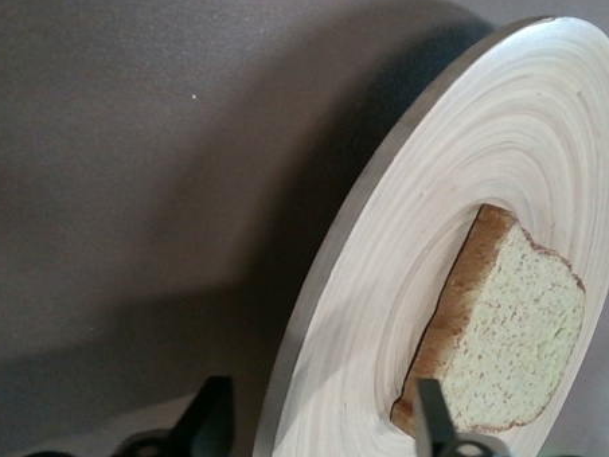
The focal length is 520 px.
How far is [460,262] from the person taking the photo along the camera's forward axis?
25.2 centimetres

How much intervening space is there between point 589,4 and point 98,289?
31.8 cm

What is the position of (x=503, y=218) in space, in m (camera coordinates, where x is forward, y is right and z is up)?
(0.248, 0.098, 0.005)

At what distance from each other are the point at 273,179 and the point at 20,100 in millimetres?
78

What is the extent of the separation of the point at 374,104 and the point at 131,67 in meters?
0.096

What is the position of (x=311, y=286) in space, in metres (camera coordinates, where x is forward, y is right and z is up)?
(0.149, 0.002, -0.017)

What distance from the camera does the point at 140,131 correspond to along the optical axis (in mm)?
143

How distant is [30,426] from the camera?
14.8cm

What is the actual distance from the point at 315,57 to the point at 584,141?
0.606 ft

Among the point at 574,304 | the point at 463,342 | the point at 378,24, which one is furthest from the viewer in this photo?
the point at 574,304

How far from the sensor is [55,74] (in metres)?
0.125

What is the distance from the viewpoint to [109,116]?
0.136 metres

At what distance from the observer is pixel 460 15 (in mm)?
219

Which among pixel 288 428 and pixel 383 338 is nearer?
pixel 288 428

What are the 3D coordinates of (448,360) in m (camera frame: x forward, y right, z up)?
(0.248, 0.070, -0.065)

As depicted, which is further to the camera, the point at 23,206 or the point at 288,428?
the point at 288,428

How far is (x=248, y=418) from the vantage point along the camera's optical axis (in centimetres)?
20.7

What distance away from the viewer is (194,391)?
183 millimetres

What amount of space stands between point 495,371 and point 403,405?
0.209ft

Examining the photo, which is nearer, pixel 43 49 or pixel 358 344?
pixel 43 49

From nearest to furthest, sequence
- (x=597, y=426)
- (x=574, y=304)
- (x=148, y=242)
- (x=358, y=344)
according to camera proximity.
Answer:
(x=148, y=242) → (x=358, y=344) → (x=574, y=304) → (x=597, y=426)

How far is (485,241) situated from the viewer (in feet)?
0.813

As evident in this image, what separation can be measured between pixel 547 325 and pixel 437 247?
0.119 m
